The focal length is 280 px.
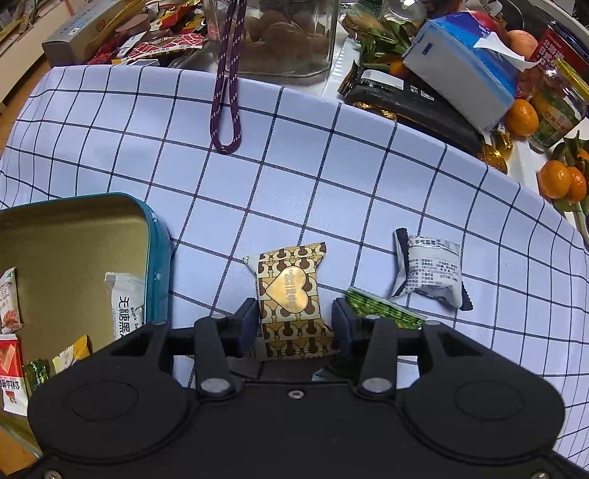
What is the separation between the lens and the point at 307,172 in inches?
7.50

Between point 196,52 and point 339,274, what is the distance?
0.25 meters

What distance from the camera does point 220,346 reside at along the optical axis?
0.08 meters

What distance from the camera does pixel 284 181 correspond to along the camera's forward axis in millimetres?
191

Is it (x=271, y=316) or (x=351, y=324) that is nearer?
(x=351, y=324)

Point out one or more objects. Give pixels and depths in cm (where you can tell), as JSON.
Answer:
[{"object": "purple cord", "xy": [228, 92]}, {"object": "blue tissue pack", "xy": [459, 74], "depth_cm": 17.1}, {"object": "glass jar", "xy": [283, 33]}, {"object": "small green-patterned packet", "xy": [383, 307], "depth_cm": 15.6}, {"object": "checked tablecloth", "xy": [331, 177], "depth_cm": 19.0}, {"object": "heart emblem", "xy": [290, 301], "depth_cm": 15.1}]

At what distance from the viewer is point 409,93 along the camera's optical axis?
208 millimetres

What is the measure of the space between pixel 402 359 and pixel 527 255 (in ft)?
0.53

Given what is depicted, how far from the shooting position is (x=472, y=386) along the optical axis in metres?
0.05

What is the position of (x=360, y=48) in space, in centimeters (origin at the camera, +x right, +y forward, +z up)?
(6.9, 24.1, 21.0)

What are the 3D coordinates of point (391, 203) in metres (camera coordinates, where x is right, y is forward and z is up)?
(0.068, 0.191, 0.027)

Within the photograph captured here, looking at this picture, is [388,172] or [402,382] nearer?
[402,382]

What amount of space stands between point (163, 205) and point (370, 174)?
155 mm

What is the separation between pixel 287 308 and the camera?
0.15 m

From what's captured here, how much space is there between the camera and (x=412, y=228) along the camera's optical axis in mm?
190

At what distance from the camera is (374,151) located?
18.1cm

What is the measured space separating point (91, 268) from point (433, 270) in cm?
24.8
